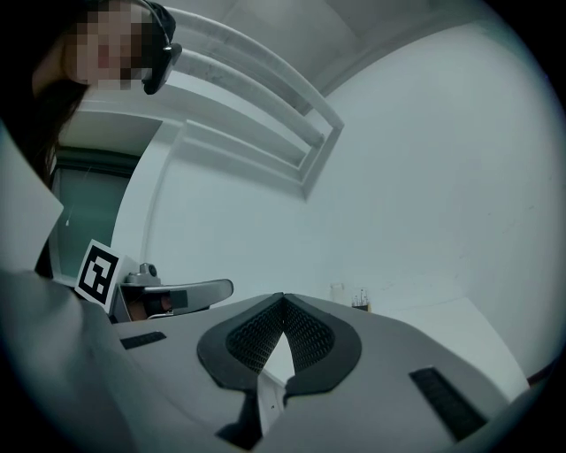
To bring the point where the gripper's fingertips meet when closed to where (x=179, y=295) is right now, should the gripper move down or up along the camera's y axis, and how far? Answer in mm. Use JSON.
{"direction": "down", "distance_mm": 26}

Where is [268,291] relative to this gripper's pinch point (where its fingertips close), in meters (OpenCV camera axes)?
(-0.064, 0.248, 0.482)

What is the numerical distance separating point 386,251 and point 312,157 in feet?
2.930

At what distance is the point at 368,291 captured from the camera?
0.614 m

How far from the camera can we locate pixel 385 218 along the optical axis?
23.72 inches

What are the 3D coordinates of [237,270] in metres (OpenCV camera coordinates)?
(-0.194, 0.181, 0.531)

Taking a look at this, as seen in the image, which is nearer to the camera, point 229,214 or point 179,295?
point 179,295

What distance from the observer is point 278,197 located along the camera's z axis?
848mm

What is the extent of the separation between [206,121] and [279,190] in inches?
26.26

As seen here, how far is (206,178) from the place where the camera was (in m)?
0.564

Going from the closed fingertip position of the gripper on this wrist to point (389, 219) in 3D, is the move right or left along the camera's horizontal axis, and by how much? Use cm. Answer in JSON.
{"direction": "right", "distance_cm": 55.4}

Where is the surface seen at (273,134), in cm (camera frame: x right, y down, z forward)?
(-7.4, -68.6, 87.6)

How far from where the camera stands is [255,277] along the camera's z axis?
22.50 inches

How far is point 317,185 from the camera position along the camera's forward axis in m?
0.977

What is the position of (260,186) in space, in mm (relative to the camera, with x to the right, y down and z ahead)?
(-139, -247, 777)

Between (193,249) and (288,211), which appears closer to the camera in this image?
(193,249)

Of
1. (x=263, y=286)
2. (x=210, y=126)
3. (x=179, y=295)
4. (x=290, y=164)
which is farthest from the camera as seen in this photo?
(x=290, y=164)

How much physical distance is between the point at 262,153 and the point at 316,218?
0.624 meters

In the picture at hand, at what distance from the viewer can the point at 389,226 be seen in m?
0.582

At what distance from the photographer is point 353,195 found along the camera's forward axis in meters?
0.753

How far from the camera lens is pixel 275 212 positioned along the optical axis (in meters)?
0.786

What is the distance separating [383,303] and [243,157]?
115.4cm

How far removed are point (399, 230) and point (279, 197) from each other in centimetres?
70.8

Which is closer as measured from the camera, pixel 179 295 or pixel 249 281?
pixel 179 295

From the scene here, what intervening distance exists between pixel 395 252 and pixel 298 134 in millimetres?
994

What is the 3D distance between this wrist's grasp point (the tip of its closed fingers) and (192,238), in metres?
0.484

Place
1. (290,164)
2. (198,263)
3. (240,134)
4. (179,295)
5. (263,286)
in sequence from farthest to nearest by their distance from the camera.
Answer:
(290,164), (240,134), (263,286), (198,263), (179,295)
